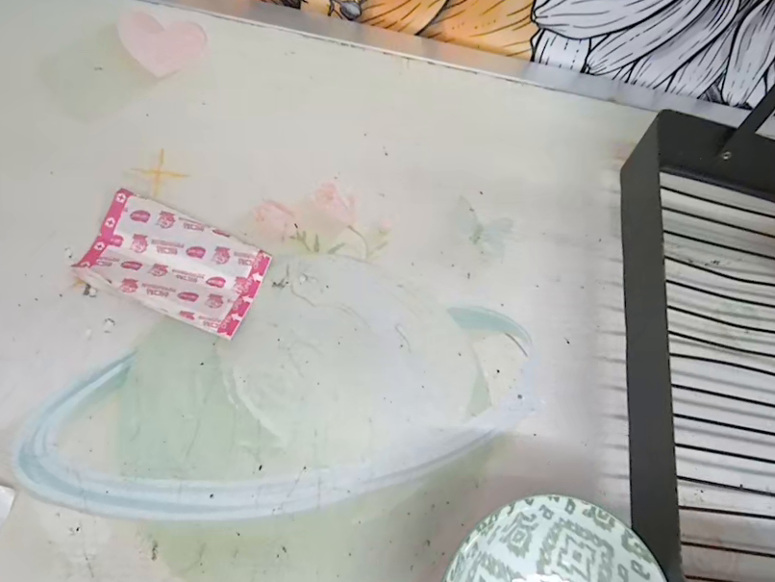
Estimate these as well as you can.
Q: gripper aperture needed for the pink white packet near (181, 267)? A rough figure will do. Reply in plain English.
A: Approximately 5 cm.
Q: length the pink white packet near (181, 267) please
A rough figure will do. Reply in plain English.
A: Approximately 9 cm.
